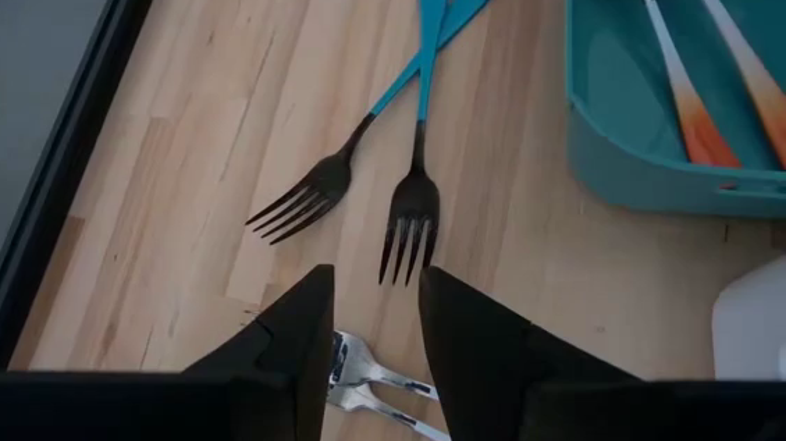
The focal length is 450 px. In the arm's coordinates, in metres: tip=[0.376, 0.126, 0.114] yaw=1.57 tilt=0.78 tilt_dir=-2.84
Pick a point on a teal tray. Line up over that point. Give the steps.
Teal tray: at (629, 164)
Spot straight below the gripper: (436, 344)
Offset right in the picture ≈ 0.079 m
Offset up in the picture ≈ 0.053 m
Picture right, in the arm's axes = (cos(yaw), sin(yaw)) = (cos(1.57), sin(1.57)) = (0.001, 1.000)
Picture up, in the arm's axes = (-sin(yaw), cos(yaw)) = (-1.000, 0.001)
Move = offset right * picture right + offset up * picture up = 0.079 * (0.001, 1.000) + 0.053 * (-1.000, 0.001) = (-0.053, 0.079) m
Goal = tip + move = (0.376, 0.126) + (-0.053, 0.079) = (0.323, 0.205) m
Distance to move = sqrt((-0.053)^2 + 0.079^2) = 0.095 m
Lined up already (within 0.02 m)? 0.095 >= 0.02, so no
